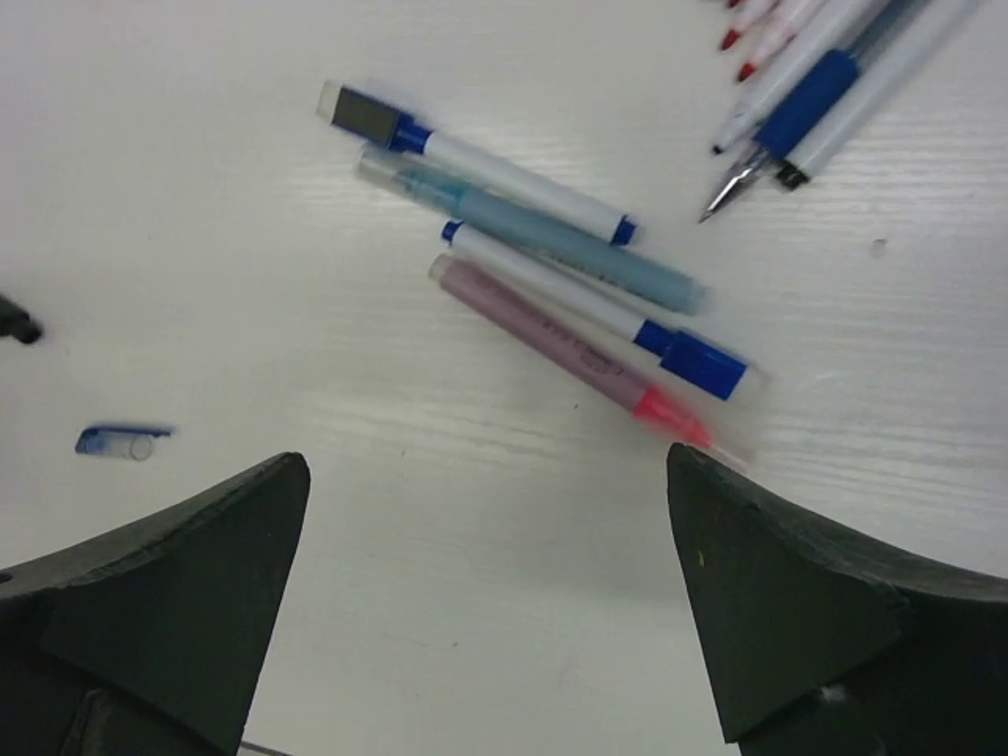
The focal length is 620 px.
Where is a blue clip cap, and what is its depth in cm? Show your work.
Position in the image: (690, 358)
Opposite edges: (670, 347), (737, 383)
Size in the image = sqrt((737 - 670)^2 + (383 - 347)^2) = 76 px
Real size ≈ 2.3 cm
Depth = focal length * real size / size in the image = 620 * 2.3 / 76 = 18.8 cm
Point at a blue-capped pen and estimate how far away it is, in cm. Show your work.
Position in the image: (841, 66)
Opposite edges: (793, 90), (823, 118)
Size in the image = sqrt((823 - 793)^2 + (118 - 90)^2) = 41 px
Real size ≈ 1.1 cm
Depth = focal length * real size / size in the image = 620 * 1.1 / 41 = 16.6 cm
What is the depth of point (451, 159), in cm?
19.7
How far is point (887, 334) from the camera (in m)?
0.18
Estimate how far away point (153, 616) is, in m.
0.09
